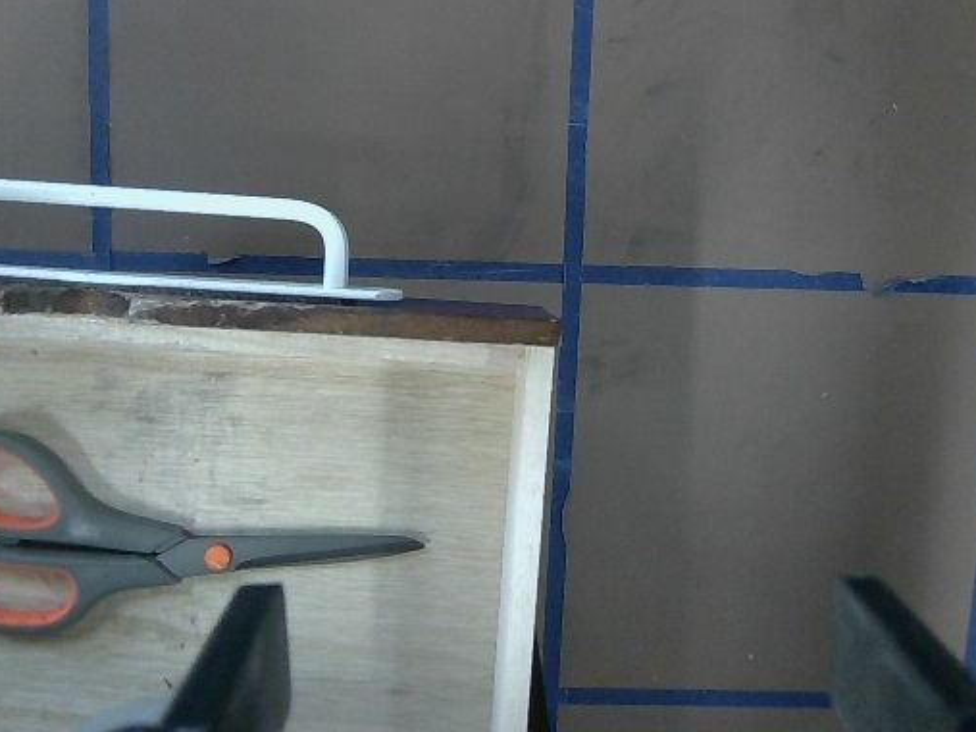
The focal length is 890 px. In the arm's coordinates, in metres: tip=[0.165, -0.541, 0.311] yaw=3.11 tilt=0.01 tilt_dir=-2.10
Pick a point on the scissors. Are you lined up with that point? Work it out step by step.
Scissors: pixel (72, 549)
Going straight down, the gripper lands at: (516, 392)
Gap right in the image ~ -0.176 m
Gap up in the image ~ -0.064 m
Image right, in the arm's axes = (cos(yaw), sin(yaw)) = (cos(3.11), sin(3.11)) = (-1.000, 0.032)
Image up, in the arm's axes = (-sin(yaw), cos(yaw)) = (-0.032, -1.000)
Move = gap right * image right + gap up * image up = -0.176 * (-1.000, 0.032) + (-0.064) * (-0.032, -1.000) = (0.178, 0.058) m
Goal = tip + move = (0.165, -0.541) + (0.178, 0.058) = (0.343, -0.483) m
Length of the move = sqrt(0.178**2 + 0.058**2) = 0.187 m
Lined up (within 0.02 m)? 0.187 >= 0.02, so no
